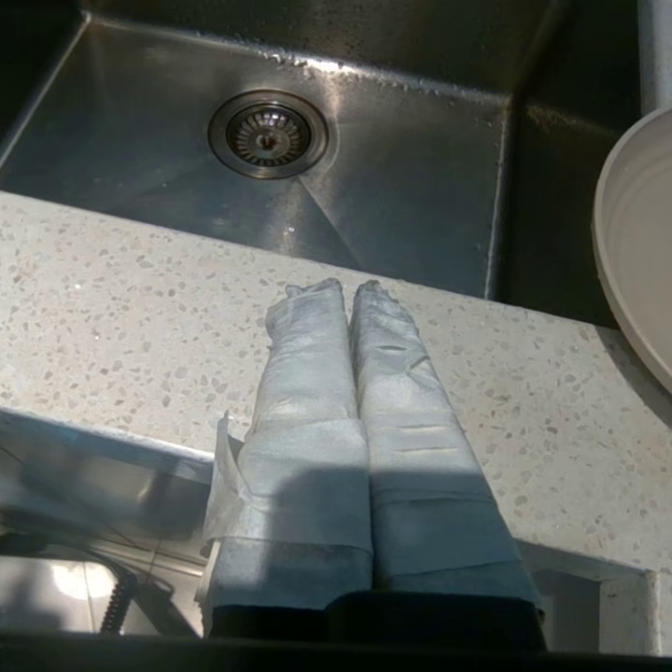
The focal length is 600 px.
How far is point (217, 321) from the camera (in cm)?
26.8
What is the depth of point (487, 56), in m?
0.606
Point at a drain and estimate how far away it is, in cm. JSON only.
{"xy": [269, 138], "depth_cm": 60.3}
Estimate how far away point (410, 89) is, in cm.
63.4
